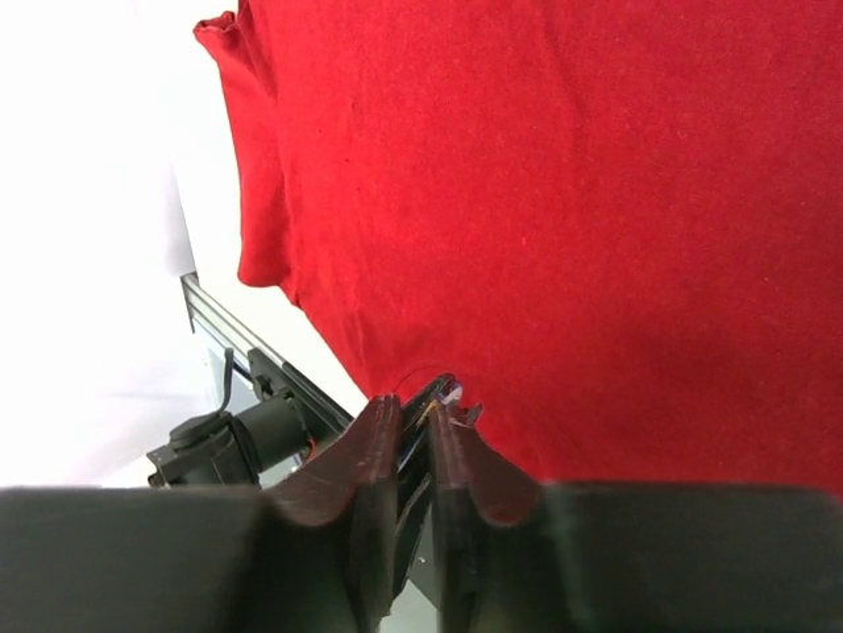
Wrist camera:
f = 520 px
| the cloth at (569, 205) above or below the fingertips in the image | above |
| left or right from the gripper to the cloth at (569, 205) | right |
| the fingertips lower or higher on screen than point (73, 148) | lower |
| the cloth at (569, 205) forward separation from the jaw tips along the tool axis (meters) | 0.10 |
